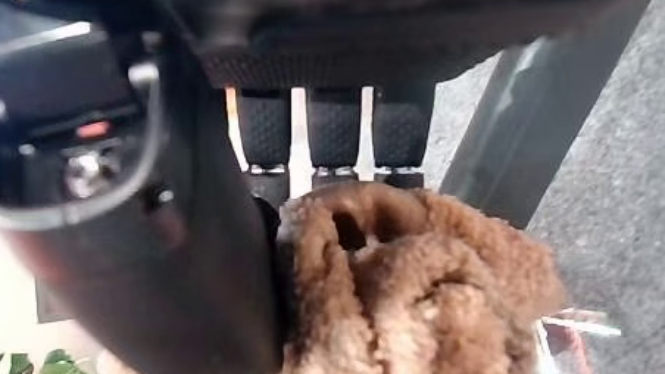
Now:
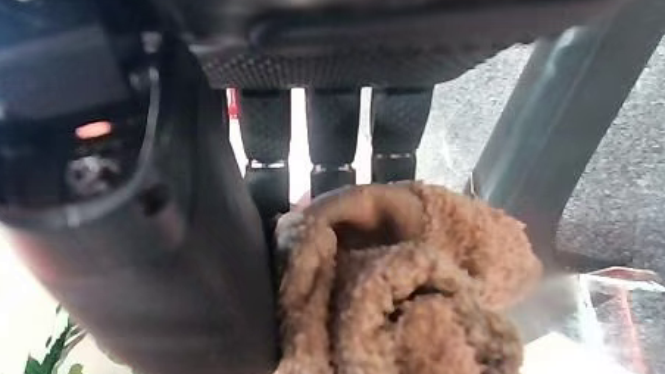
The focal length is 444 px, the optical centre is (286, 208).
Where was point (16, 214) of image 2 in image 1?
on the gripper
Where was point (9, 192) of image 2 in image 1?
on the gripper
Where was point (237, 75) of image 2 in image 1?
on the gripper
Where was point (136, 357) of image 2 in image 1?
on the gripper
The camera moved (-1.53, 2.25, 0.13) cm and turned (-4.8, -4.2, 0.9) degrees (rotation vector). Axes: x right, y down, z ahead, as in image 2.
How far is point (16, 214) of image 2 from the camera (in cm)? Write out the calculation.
Same point in image 1: it moves with the camera, so can't triangulate
Estimated depth ≈ 5.4 cm
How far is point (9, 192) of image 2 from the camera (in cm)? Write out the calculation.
Same point in image 1: it moves with the camera, so can't triangulate
Estimated depth ≈ 5.5 cm
